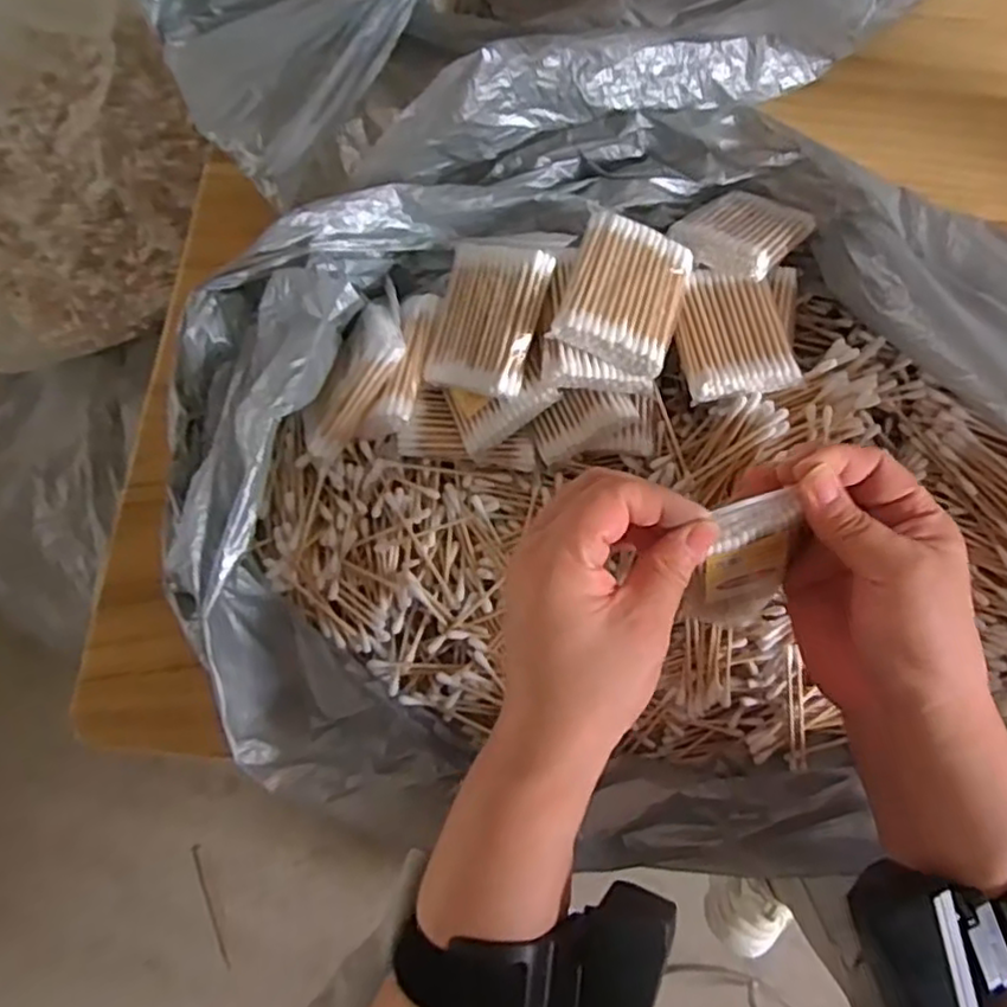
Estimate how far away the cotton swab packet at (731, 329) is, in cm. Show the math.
Edges: (705, 270), (705, 402)
True size ≈ 6.7 cm
Size in the image = 402 − 270 = 132 px
Focal length ≈ 760 px
Depth = focal length × true size / size in the image = 760 × 6.7 / 132 = 38.6 cm
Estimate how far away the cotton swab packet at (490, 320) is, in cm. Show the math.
Edges: (509, 245), (467, 391)
True size ≈ 7.6 cm
Size in the image = √((509 − 467)² + (391 − 245)²) = 152 px
Depth = focal length × true size / size in the image = 760 × 7.6 / 152 = 38.0 cm
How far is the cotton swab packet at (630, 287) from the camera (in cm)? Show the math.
Edges: (650, 226), (601, 359)
True size ≈ 7.0 cm
Size in the image = √((650 − 601)² + (359 − 226)²) = 142 px
Depth = focal length × true size / size in the image = 760 × 7.0 / 142 = 37.5 cm
